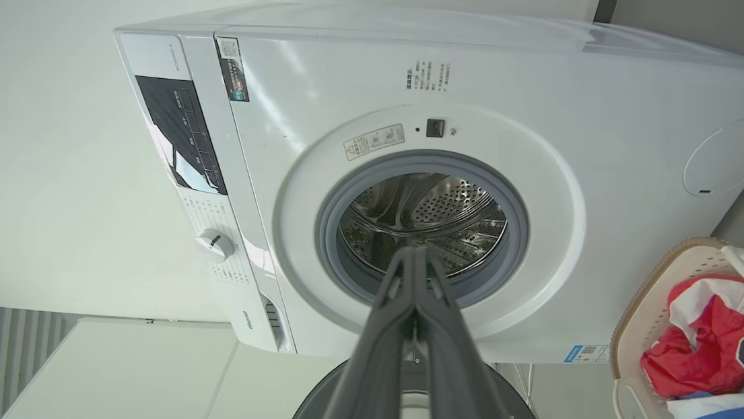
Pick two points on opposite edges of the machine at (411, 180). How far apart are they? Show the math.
Real span ≈ 81.1 cm
Edges: (173, 175), (742, 189)
Span in the image = √((742 - 173)² + (189 - 175)²) = 569 px
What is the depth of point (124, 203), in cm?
118.8
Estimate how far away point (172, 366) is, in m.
1.396
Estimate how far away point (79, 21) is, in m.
0.819
